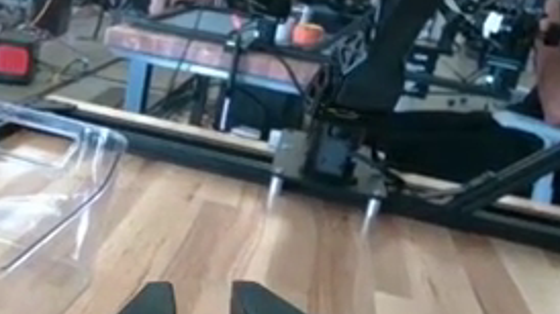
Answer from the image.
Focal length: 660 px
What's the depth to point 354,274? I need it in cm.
59.3 cm.
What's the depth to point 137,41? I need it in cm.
118.9 cm.
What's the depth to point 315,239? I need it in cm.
65.0 cm.
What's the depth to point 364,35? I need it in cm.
68.4 cm.
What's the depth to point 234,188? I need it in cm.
73.7 cm.
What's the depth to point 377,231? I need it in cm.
70.9 cm.
